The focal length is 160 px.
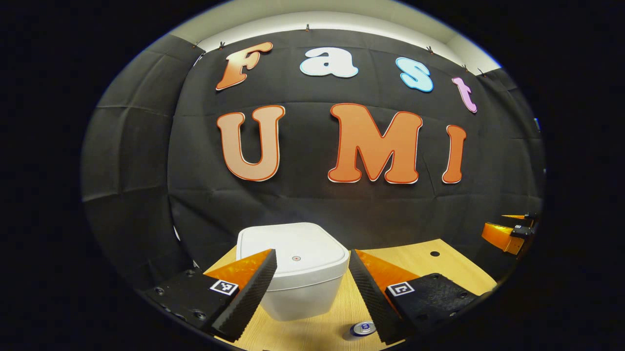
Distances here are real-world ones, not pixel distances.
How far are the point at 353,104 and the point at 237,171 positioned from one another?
0.551m

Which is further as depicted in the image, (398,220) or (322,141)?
(398,220)

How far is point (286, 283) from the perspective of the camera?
0.218 metres

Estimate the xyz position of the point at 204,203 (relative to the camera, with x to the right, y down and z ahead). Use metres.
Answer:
(-0.524, 0.121, 0.618)

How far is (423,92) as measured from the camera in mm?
453

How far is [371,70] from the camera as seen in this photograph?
0.466 m

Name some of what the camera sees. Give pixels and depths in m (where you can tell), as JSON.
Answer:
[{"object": "white desktop garbage bin", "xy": [297, 273], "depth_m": 0.221}, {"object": "pop can", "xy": [364, 329]}, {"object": "wooden desktop", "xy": [425, 265], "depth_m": 0.478}]

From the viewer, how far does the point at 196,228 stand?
0.634m

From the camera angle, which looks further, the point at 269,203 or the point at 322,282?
the point at 269,203

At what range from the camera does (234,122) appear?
54.2cm

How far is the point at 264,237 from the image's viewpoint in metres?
0.347

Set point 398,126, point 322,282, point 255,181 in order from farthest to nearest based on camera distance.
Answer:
point 255,181 → point 398,126 → point 322,282

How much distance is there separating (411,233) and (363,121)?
660 millimetres

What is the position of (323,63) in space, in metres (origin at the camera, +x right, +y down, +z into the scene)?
(0.043, -0.553, 0.471)

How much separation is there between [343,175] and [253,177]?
0.348m

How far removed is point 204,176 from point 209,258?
579 mm

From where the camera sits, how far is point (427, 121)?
0.489 metres

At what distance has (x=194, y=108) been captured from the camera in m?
0.512
